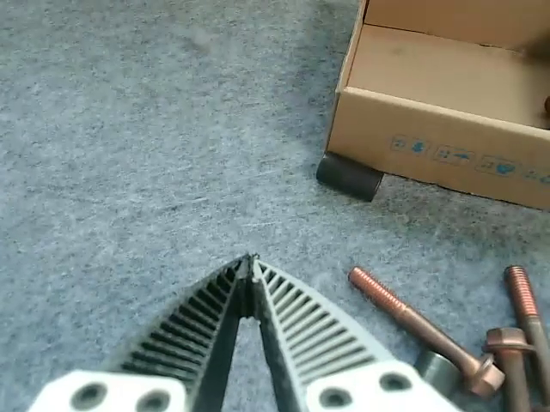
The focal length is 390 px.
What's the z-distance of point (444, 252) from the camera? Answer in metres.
0.197

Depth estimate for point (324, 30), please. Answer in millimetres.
301

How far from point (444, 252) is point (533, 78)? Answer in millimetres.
160

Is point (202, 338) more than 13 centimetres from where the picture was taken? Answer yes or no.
No.

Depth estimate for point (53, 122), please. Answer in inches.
9.8

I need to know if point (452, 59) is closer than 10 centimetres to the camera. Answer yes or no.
No.

